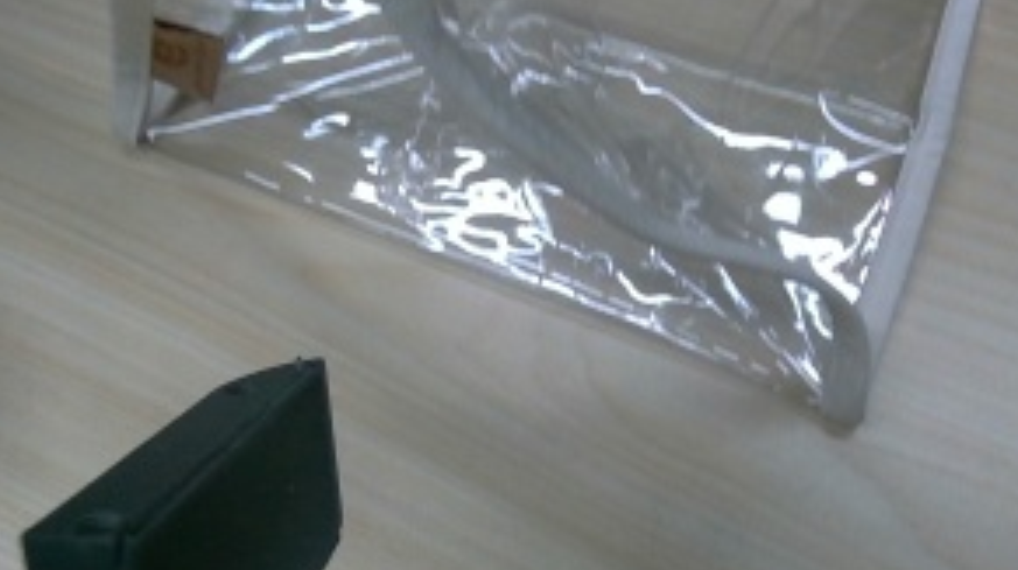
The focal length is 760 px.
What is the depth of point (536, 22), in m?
0.264
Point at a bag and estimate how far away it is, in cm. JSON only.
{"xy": [617, 103], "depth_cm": 24.7}
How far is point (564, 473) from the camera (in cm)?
19.5
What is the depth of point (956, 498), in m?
0.188
